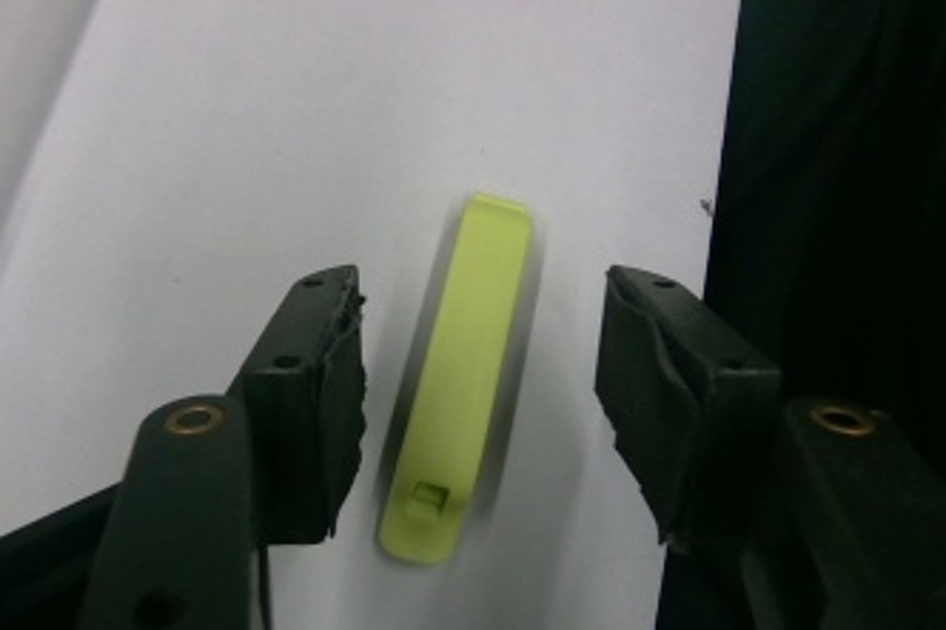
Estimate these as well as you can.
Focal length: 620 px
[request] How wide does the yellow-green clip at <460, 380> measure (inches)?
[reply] The physical width of the yellow-green clip at <460, 380> comes out to 0.5 inches.
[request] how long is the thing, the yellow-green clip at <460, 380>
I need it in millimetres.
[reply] The span of the yellow-green clip at <460, 380> along its longest direction is 67 millimetres.
